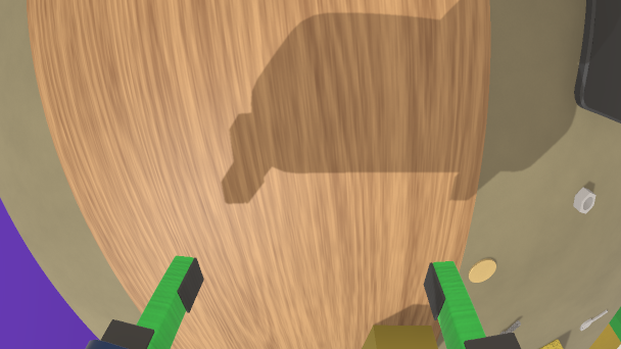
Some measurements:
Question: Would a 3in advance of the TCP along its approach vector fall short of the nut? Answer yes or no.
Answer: No.

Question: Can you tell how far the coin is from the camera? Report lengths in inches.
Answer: About 7.1in.

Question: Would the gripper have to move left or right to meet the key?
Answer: Right.

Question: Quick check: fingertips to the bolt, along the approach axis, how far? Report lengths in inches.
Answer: About 1.6in.

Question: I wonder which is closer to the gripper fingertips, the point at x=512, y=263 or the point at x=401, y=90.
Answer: The point at x=401, y=90.

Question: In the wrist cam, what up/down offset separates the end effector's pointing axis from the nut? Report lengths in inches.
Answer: Up by 0.7in.

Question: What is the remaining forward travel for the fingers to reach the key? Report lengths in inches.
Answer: About 1.8in.

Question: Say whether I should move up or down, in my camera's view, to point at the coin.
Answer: Down.

